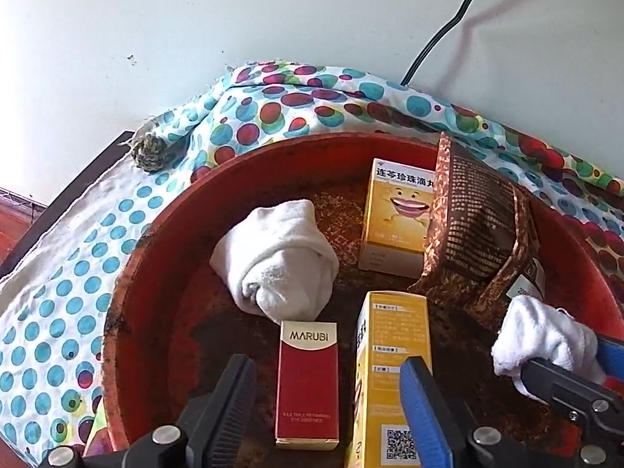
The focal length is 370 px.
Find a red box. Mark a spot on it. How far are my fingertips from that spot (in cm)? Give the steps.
Where the fingertips would meet: pixel (325, 361), depth ≈ 13.1 cm
Red box: pixel (308, 385), depth ≈ 16.8 cm
Ahead = object depth − fingertip depth = 16.8 − 13.1 = 3.7 cm
Right of the fingertips ≈ -0.8 cm
Down from the fingertips ≈ 2.2 cm
Total distance = √(ahead² + right² + down²) = √(3.7² + (-0.8)² + 2.2²) = 4.4 cm
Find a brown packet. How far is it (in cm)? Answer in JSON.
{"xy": [478, 227], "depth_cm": 19.3}
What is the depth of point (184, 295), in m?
0.220
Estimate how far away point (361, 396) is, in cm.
15.3
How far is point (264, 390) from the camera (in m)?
0.192
